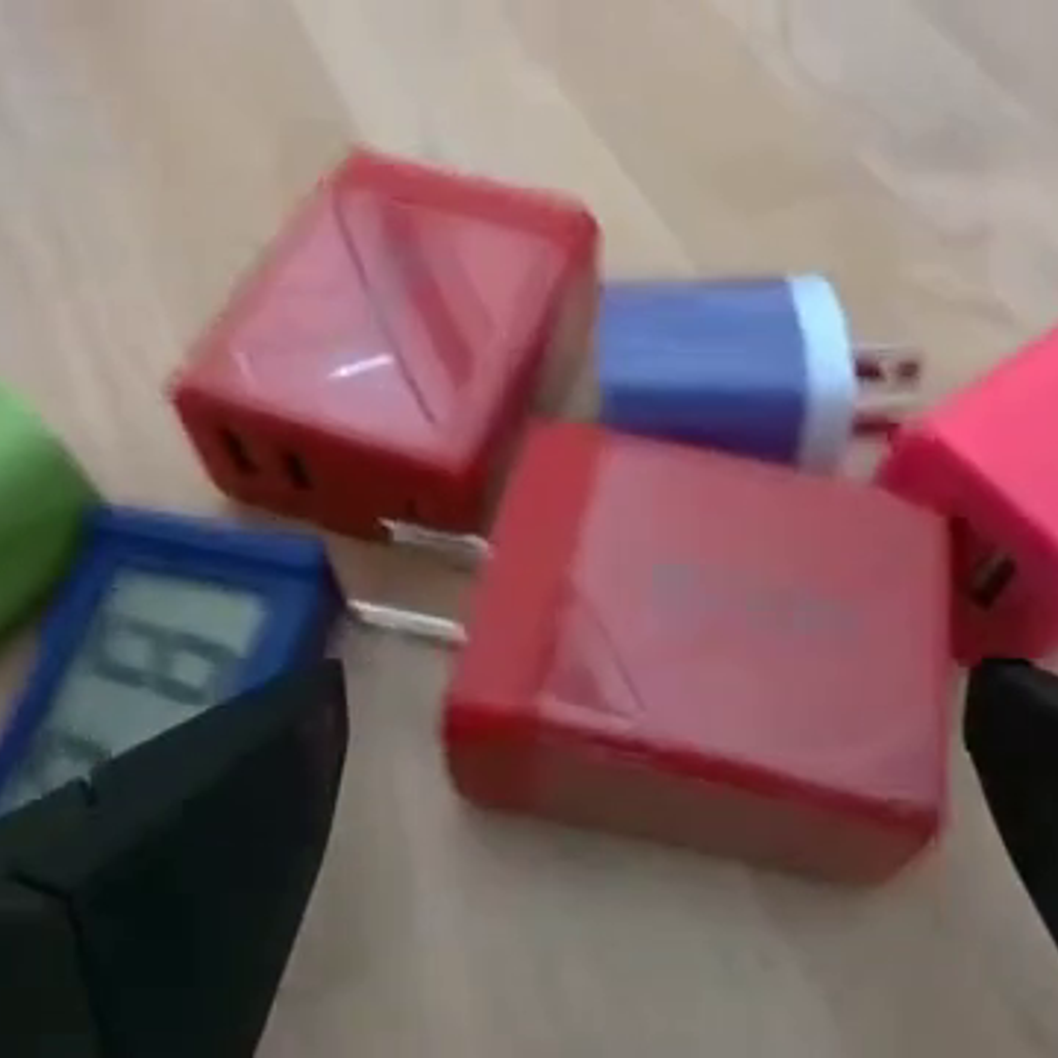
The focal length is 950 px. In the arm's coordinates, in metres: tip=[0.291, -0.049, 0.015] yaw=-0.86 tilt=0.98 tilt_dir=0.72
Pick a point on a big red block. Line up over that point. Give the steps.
Big red block: pixel (703, 648)
Spot straight below the gripper: (654, 694)
Gap right in the picture ~ 0.005 m
Gap up in the picture ~ 0.003 m
Picture right, in the arm's axes = (cos(yaw), sin(yaw)) = (cos(-0.86), sin(-0.86)) = (0.652, -0.758)
Picture up, in the arm's axes = (-sin(yaw), cos(yaw)) = (0.758, 0.652)
Move = gap right * picture right + gap up * picture up = 0.005 * (0.652, -0.758) + 0.003 * (0.758, 0.652) = (0.006, -0.002) m
New position = tip + move = (0.291, -0.049) + (0.006, -0.002) = (0.297, -0.051) m
Length of the move = sqrt(0.006**2 + (-0.002)**2) = 0.006 m
Lined up before moving (within 0.02 m)? 0.006 < 0.02, so yes
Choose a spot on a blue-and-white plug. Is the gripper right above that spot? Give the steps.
Blue-and-white plug: pixel (727, 365)
Spot straight below the gripper: (654, 694)
Gap right in the picture ~ 0.012 m
Gap up in the picture ~ 0.046 m
Picture right, in the arm's axes = (cos(yaw), sin(yaw)) = (cos(-0.86), sin(-0.86)) = (0.652, -0.758)
Picture up, in the arm's axes = (-sin(yaw), cos(yaw)) = (0.758, 0.652)
Move = gap right * picture right + gap up * picture up = 0.012 * (0.652, -0.758) + 0.046 * (0.758, 0.652) = (0.043, 0.021) m
New position = tip + move = (0.291, -0.049) + (0.043, 0.021) = (0.334, -0.028) m
Length of the move = sqrt(0.043**2 + 0.021**2) = 0.048 m
Lined up (within 0.02 m)? 0.048 >= 0.02, so no
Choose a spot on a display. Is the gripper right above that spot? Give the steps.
Display: pixel (142, 668)
Spot straight below the gripper: (654, 694)
Gap right in the picture ~ -0.064 m
Gap up in the picture ~ 0.008 m
Picture right, in the arm's axes = (cos(yaw), sin(yaw)) = (cos(-0.86), sin(-0.86)) = (0.652, -0.758)
Picture up, in the arm's axes = (-sin(yaw), cos(yaw)) = (0.758, 0.652)
Move = gap right * picture right + gap up * picture up = -0.064 * (0.652, -0.758) + 0.008 * (0.758, 0.652) = (-0.036, 0.054) m
New position = tip + move = (0.291, -0.049) + (-0.036, 0.054) = (0.255, 0.005) m
Length of the move = sqrt((-0.036)**2 + 0.054**2) = 0.065 m
Lined up (within 0.02 m)? 0.065 >= 0.02, so no
